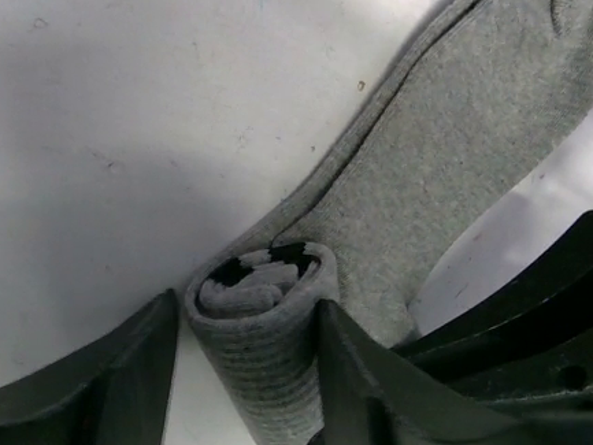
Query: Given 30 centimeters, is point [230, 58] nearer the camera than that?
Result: yes
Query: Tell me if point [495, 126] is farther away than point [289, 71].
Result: yes
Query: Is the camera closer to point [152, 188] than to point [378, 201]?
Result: yes
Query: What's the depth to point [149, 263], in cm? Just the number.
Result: 14.1
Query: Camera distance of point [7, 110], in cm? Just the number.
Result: 10.6
